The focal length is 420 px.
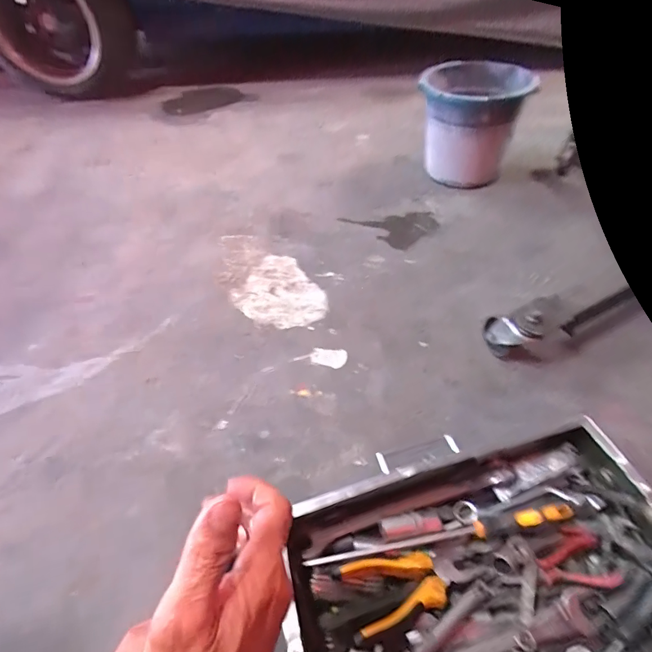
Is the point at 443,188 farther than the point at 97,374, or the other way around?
the point at 443,188

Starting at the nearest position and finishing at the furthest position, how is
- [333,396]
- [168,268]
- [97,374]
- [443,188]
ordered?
[333,396] < [97,374] < [168,268] < [443,188]

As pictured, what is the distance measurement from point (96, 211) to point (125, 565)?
1122mm

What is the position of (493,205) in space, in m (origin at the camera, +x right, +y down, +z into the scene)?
(0.412, -0.296, 1.045)

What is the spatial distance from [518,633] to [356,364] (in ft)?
1.388

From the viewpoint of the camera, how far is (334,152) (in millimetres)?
1361

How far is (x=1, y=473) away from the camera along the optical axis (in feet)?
2.096

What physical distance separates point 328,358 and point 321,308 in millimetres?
129

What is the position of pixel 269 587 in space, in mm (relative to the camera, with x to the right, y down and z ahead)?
(-30, 139, 227)

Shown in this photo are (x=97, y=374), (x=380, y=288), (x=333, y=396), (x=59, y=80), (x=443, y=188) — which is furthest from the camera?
(x=59, y=80)

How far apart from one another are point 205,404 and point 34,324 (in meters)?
0.492

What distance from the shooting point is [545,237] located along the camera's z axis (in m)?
0.909

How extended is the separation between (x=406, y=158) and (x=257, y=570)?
1.251 meters

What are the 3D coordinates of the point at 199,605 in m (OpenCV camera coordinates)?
(-0.059, 0.131, 0.199)

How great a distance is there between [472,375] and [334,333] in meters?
0.251

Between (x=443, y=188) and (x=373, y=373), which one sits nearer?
(x=373, y=373)

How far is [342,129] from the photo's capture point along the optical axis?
1393 mm

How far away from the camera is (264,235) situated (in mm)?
1034

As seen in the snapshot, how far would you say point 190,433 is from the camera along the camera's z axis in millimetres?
657

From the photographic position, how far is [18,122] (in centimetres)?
205.6

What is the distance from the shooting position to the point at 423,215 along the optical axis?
42.44 inches

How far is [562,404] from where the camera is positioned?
0.637 meters

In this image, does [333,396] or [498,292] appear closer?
[333,396]
